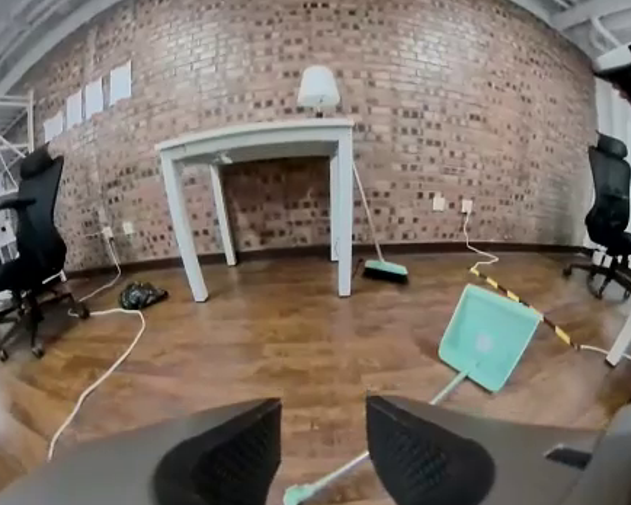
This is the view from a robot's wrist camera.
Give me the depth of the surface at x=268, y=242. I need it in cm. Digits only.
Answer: 149
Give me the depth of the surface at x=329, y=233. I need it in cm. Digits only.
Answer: 149
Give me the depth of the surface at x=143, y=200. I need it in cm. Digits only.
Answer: 135
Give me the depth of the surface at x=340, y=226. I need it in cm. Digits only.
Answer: 91
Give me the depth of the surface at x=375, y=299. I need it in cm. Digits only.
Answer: 94
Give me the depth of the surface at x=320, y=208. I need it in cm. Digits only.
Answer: 143
